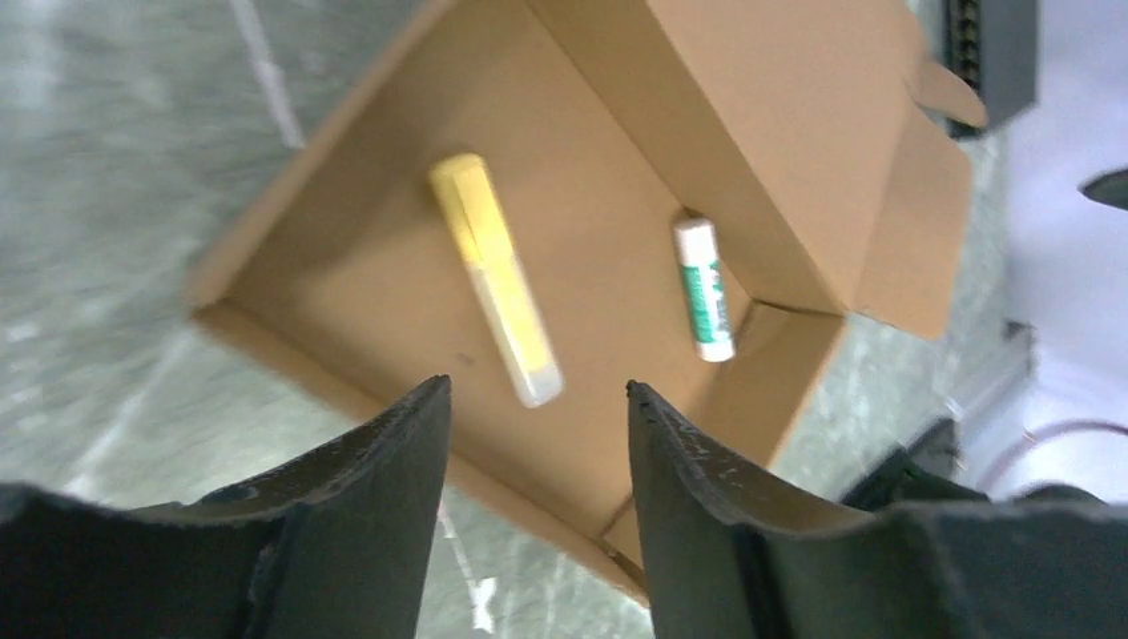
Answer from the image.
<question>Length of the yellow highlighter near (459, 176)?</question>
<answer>Best guess, 117 millimeters.</answer>
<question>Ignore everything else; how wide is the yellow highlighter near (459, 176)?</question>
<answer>Best guess: 22 millimeters.</answer>
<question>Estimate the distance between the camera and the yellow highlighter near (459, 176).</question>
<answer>230 millimeters, roughly.</answer>
